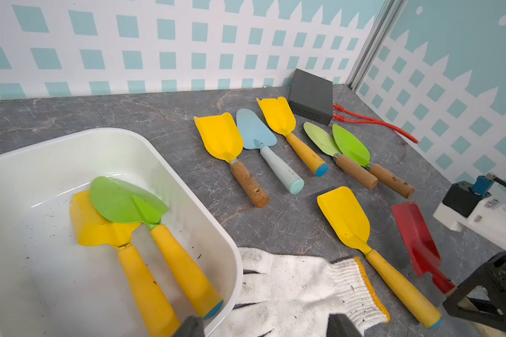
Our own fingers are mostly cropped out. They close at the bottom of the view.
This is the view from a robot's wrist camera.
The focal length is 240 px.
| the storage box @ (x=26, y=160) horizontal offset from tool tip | Left: 23.6 cm. |
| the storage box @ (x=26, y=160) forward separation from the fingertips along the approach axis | 16.5 cm. |
